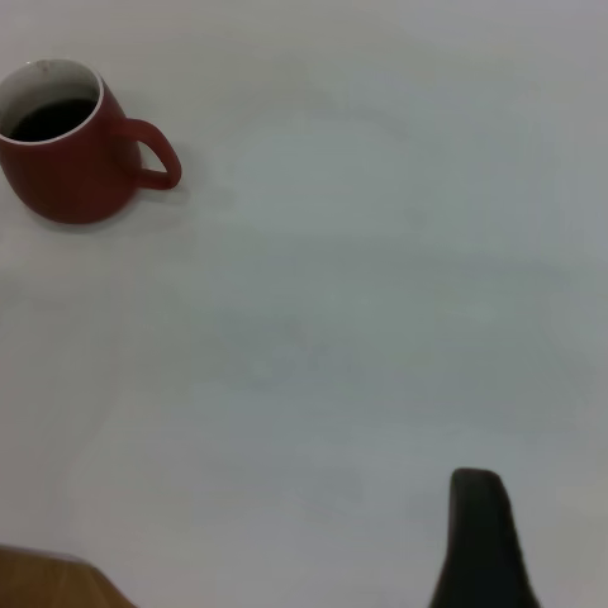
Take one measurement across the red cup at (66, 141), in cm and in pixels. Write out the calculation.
Real span ≈ 9.4 cm
Opposite edges: (4, 170), (123, 115)
Apparent span = √((123 − 4)² + (170 − 115)²) = 131 px
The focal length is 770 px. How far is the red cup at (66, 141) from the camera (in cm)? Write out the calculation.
Depth = focal length × real span ÷ apparent span = 770 × 9.4 ÷ 131 = 55.3 cm
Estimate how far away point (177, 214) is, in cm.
59.5
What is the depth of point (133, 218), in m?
0.594
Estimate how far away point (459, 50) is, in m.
0.681
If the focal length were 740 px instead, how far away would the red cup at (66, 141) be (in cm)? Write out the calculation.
Depth = focal length × real span ÷ apparent span = 740 × 9.4 ÷ 131 = 53.1 cm
